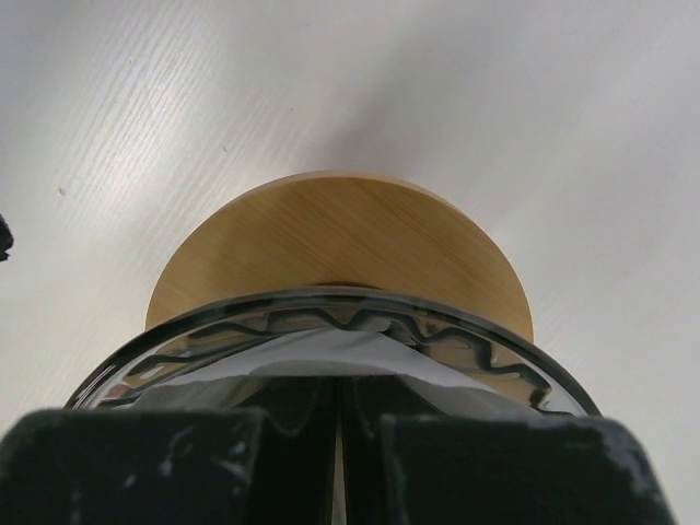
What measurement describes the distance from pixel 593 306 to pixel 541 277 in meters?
0.043

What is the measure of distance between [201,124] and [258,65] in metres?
0.047

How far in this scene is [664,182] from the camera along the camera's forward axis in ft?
0.841

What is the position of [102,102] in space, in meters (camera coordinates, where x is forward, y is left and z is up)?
(0.244, 0.143, 0.095)

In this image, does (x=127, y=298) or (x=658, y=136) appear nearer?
(x=658, y=136)

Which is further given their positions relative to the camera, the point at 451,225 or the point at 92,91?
the point at 92,91

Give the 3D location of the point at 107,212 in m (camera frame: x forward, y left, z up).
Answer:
(0.266, 0.151, 0.033)

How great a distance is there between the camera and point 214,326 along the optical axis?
9.8cm

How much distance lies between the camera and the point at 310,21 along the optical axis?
23.1 centimetres

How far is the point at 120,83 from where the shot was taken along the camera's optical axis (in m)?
0.241

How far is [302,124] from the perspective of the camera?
0.814 ft

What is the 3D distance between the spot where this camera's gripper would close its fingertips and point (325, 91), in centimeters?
15.2

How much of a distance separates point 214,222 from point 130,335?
0.723 ft

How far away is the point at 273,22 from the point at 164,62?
0.215 feet

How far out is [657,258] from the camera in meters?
0.272

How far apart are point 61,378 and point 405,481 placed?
353mm

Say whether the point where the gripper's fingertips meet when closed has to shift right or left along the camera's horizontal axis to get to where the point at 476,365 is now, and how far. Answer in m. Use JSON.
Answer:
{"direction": "right", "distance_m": 0.036}

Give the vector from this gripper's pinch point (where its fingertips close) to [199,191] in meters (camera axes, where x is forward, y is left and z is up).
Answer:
(0.112, 0.088, 0.066)

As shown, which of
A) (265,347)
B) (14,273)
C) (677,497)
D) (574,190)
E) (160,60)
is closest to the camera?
(265,347)

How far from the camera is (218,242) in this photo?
0.385 feet

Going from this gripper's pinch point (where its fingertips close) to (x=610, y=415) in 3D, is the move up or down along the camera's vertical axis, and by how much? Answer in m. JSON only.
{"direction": "down", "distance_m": 0.089}

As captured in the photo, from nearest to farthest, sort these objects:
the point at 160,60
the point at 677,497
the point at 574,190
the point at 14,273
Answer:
the point at 160,60, the point at 574,190, the point at 14,273, the point at 677,497

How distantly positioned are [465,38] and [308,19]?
86 mm

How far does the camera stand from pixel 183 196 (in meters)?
0.262

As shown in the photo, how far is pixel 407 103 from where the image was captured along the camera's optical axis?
0.244 metres

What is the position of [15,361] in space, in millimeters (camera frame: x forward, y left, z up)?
(301, 238, -68)

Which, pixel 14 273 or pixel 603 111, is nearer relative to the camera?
pixel 603 111
